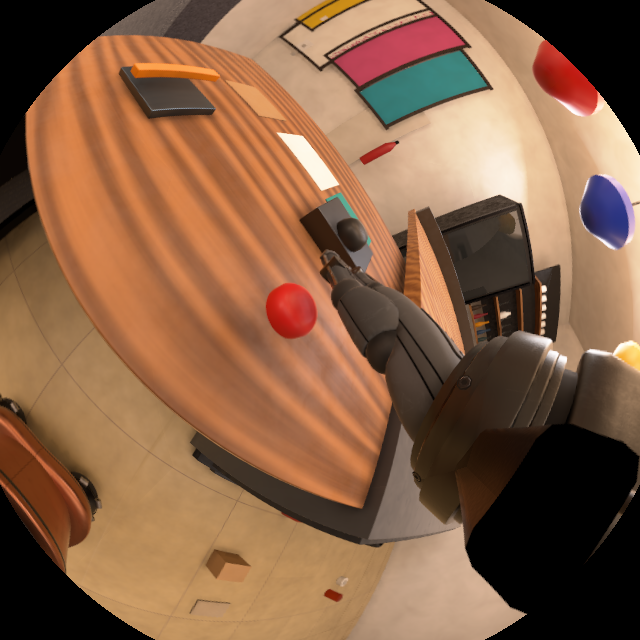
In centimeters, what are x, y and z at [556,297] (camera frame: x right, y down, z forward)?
(344.0, -32.7, 178.1)

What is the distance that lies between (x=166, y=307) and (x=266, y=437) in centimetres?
14.6

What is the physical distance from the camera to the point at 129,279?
0.393ft

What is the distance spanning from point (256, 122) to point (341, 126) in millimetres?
2772

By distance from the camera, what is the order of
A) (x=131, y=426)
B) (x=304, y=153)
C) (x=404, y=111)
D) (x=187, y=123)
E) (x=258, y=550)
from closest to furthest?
1. (x=187, y=123)
2. (x=304, y=153)
3. (x=131, y=426)
4. (x=258, y=550)
5. (x=404, y=111)

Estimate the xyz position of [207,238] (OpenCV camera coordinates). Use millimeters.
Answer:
(-111, -80, 183)

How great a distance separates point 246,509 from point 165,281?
3.994ft

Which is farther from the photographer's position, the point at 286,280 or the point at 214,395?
the point at 286,280

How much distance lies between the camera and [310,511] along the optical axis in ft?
0.939

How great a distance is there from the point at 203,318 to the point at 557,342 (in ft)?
15.505

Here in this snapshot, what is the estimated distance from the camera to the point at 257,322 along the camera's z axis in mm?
210

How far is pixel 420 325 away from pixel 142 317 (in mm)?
178

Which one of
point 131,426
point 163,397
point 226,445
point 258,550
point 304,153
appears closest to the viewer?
point 163,397

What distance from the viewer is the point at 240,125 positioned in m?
0.251

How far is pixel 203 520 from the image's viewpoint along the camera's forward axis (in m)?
0.593

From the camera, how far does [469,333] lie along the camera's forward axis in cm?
150.6

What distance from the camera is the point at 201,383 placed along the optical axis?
0.151m

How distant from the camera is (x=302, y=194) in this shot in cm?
33.6

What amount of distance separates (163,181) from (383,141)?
2958 millimetres

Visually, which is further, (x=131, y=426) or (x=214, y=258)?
(x=131, y=426)

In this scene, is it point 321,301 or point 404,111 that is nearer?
point 321,301

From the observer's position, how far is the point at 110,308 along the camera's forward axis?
4.12 inches

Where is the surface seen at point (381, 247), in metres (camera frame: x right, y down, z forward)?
(0.178, -0.210, 0.588)
